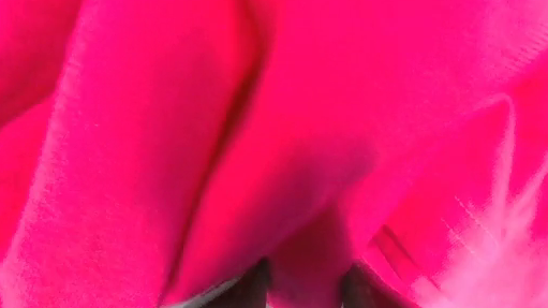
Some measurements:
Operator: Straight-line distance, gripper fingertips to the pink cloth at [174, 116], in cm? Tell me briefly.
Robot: Distance from the claw tips to the pink cloth at [174, 116] is estimated at 7.0 centimetres.
